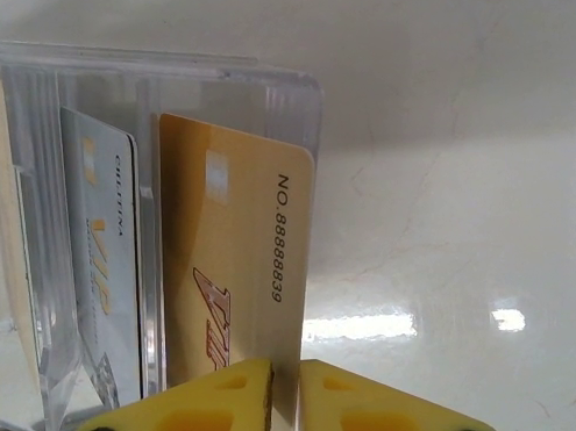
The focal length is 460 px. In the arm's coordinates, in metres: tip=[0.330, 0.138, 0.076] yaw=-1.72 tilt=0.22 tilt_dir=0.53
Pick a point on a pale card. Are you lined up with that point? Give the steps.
Pale card: pixel (101, 252)
Going straight down, the gripper lands at: (285, 380)
Gap right in the image ≈ -0.051 m
Gap up in the image ≈ 0.017 m
Image right, in the arm's axes = (cos(yaw), sin(yaw)) = (cos(-1.72), sin(-1.72)) = (-0.149, -0.989)
Image up, in the arm's axes = (-sin(yaw), cos(yaw)) = (0.989, -0.149)
Move = gap right · image right + gap up · image up = -0.051 · (-0.149, -0.989) + 0.017 · (0.989, -0.149) = (0.024, 0.048) m
New position = tip + move = (0.330, 0.138) + (0.024, 0.048) = (0.354, 0.186) m
Length of the move = √(0.024² + 0.048²) = 0.054 m
Lined up (within 0.02 m)? 0.054 ≥ 0.02, so no
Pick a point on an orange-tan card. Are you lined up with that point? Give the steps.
Orange-tan card: pixel (241, 252)
Going straight down, the gripper lands at: (285, 380)
Gap right in the image ≈ -0.011 m
Gap up in the image ≈ 0.025 m
Image right, in the arm's axes = (cos(yaw), sin(yaw)) = (cos(-1.72), sin(-1.72)) = (-0.149, -0.989)
Image up, in the arm's axes = (-sin(yaw), cos(yaw)) = (0.989, -0.149)
Move = gap right · image right + gap up · image up = -0.011 · (-0.149, -0.989) + 0.025 · (0.989, -0.149) = (0.026, 0.007) m
New position = tip + move = (0.330, 0.138) + (0.026, 0.007) = (0.356, 0.145) m
Length of the move = √(0.026² + 0.007²) = 0.027 m
Lined up (within 0.02 m)? 0.027 ≥ 0.02, so no
